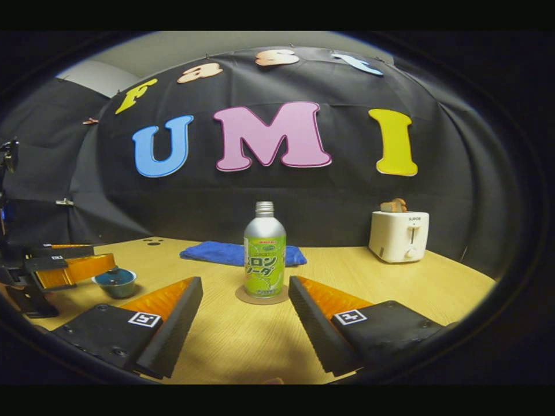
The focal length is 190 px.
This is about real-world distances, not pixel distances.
As the crow flies, the point at <224, 325> to the point at <317, 144> is 0.574 meters.
The point at <320, 344> and the point at <363, 303> sit about 0.043 meters from each other.
distance from the point at <217, 332> to the point at <360, 134> is roughly 0.672 meters
